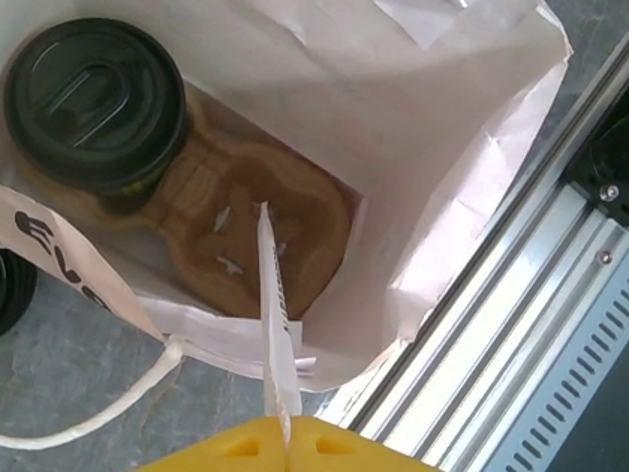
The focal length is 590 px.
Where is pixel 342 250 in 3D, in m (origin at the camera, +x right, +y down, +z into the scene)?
(0.017, 0.010, 0.385)

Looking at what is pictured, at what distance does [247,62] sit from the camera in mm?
306

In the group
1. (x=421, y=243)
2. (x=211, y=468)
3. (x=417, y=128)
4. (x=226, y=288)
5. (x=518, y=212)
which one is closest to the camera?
(x=211, y=468)

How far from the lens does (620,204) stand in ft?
1.537

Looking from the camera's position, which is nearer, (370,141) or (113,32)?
(113,32)

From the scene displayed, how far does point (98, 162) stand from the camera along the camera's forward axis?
274 mm

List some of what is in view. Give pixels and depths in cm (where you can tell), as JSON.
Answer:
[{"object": "thin paper-wrapped straw", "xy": [274, 315]}, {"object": "takeout coffee", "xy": [98, 107], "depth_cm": 27.8}, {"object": "pulp carrier", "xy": [240, 218], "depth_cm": 38.8}]

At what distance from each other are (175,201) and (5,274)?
0.108m

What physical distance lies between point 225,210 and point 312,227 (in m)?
0.058

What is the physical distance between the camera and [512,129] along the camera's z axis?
188 mm

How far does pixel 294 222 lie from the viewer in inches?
15.52

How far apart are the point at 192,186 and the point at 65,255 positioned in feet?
0.724

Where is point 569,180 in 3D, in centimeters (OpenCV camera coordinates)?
(19.9, -4.4, 47.2)

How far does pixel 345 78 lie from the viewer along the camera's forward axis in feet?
0.896

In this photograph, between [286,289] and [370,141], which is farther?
[286,289]

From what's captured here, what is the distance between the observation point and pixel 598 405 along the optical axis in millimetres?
458

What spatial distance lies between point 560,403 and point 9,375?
0.392 meters

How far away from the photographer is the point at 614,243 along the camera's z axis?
47.6cm
